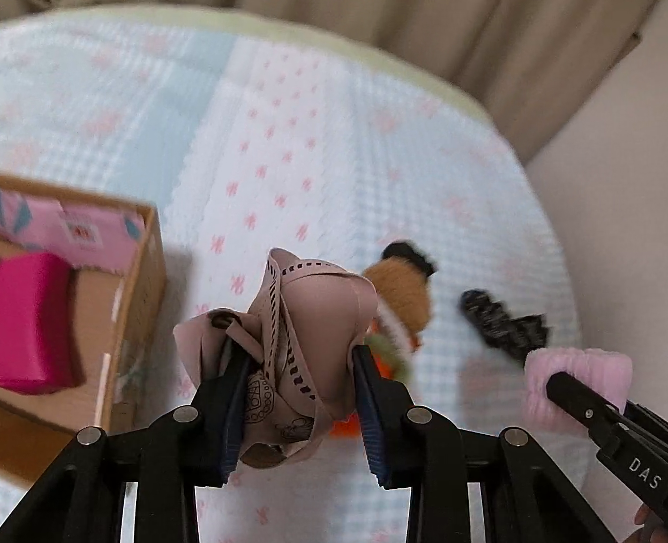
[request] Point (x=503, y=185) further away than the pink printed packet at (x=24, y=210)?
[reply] yes
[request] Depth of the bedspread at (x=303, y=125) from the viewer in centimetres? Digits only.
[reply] 33.7
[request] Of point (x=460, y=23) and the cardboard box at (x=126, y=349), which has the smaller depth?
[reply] cardboard box at (x=126, y=349)
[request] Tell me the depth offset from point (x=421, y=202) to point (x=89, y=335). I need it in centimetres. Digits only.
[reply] -16.2
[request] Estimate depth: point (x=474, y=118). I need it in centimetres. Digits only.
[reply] 50.9
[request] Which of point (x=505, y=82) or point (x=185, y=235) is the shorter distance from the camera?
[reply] point (x=185, y=235)
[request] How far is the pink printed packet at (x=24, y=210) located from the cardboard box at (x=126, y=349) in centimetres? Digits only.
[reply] 11.9
